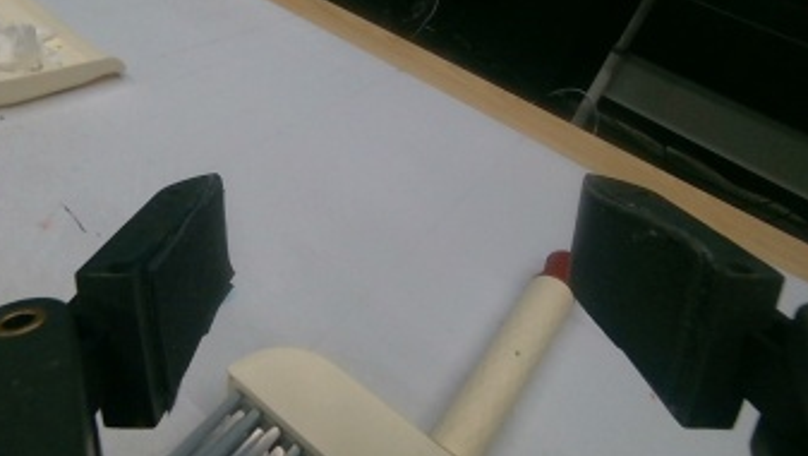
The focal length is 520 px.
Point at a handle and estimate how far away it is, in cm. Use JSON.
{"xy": [466, 428], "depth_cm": 20.2}
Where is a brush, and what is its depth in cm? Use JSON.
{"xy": [300, 426], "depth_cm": 18.0}
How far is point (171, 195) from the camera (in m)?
0.09
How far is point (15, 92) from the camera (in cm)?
30.5
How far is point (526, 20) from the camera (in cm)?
171.2
